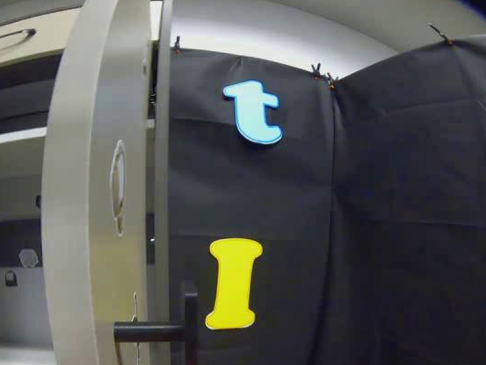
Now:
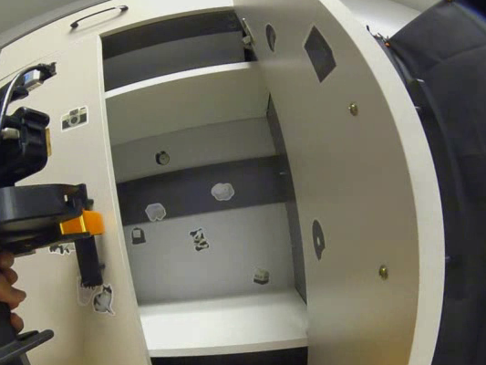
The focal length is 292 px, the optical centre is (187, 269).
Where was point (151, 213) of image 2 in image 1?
[24, 258]
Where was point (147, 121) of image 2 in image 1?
[28, 165]
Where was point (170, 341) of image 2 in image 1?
out of view
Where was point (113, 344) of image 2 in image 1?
out of view
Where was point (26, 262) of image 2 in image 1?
out of view
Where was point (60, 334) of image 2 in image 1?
out of view
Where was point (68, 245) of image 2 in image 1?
out of view
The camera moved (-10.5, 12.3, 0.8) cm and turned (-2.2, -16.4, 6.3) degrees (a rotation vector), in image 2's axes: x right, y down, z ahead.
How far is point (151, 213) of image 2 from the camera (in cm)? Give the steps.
Match in image 1: (24, 258)
Lens distortion: too large to triangulate
Estimated depth ≈ 66.1 cm
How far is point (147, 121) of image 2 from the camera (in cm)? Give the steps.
Match in image 1: (28, 165)
Lens distortion: too large to triangulate
Estimated depth ≈ 52.9 cm
